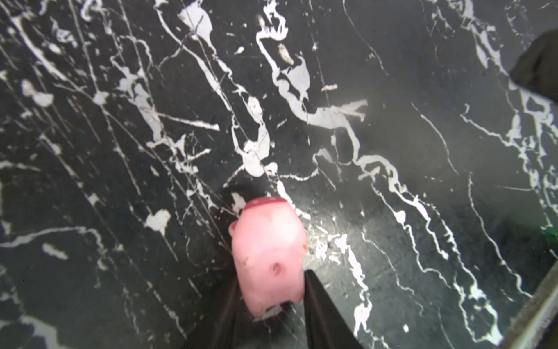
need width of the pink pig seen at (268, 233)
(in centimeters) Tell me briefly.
Edge to edge, the pink pig seen at (268, 233) spans 3.0 centimetres.
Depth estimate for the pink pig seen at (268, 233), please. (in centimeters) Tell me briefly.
The pink pig seen at (268, 233) sits 7.6 centimetres from the camera.
